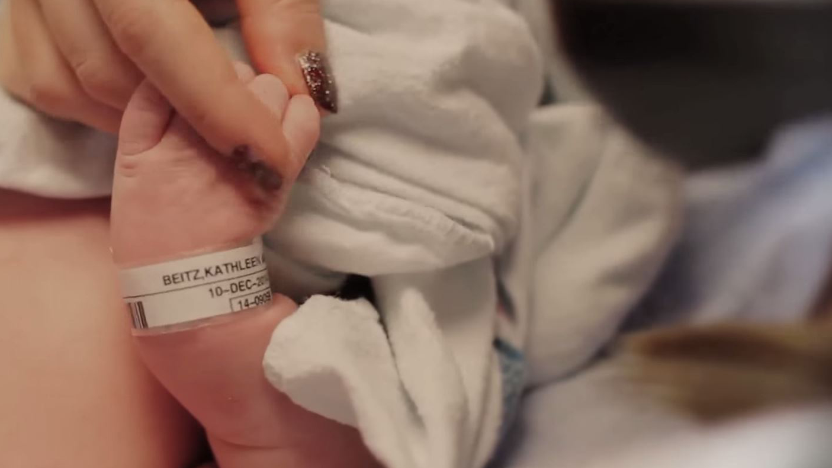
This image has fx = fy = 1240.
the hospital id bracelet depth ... 11 in
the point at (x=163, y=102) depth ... 12 in
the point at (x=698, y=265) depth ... 16 in
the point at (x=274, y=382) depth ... 12 in
